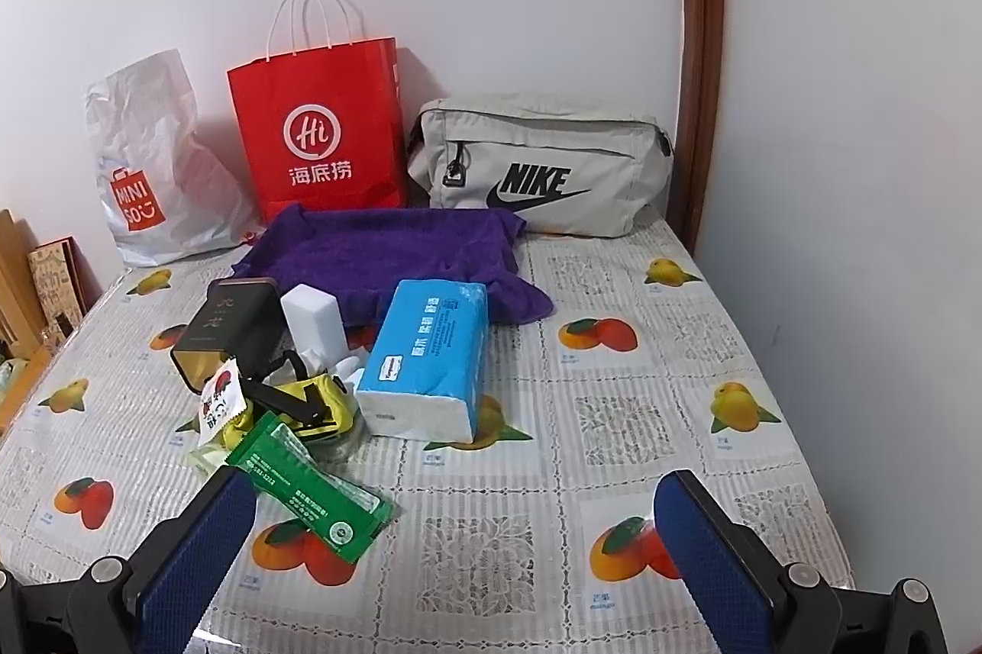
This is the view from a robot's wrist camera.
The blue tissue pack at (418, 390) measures 0.09 metres across.
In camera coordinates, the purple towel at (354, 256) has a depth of 0.62 metres.
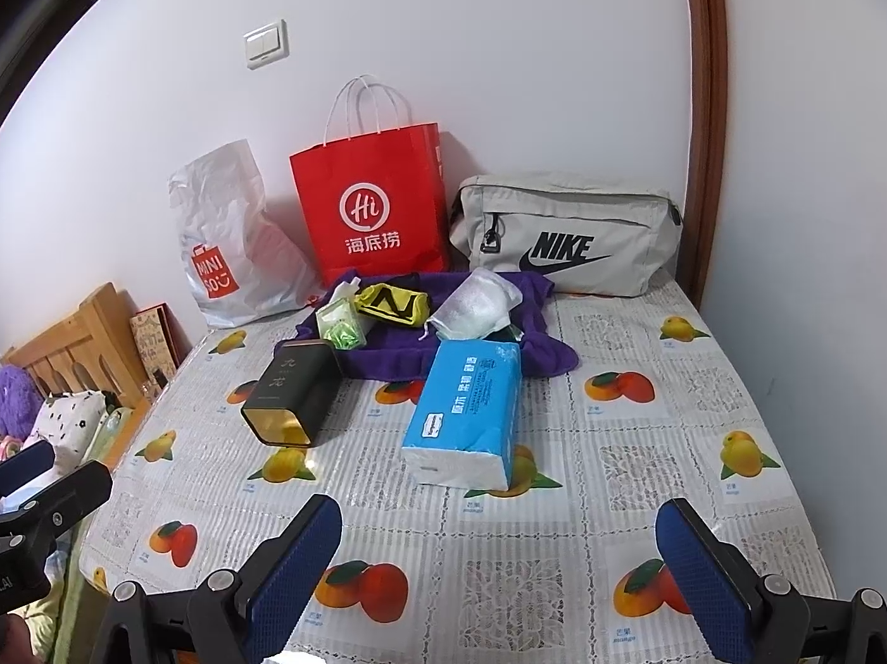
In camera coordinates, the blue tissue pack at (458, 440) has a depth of 0.32 metres.
